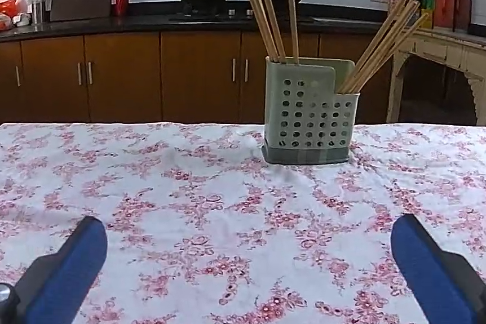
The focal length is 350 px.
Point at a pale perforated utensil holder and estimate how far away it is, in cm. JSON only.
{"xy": [309, 121], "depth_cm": 47.6}
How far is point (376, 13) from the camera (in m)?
2.166
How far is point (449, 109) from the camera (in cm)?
145.4
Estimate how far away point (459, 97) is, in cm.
168.3
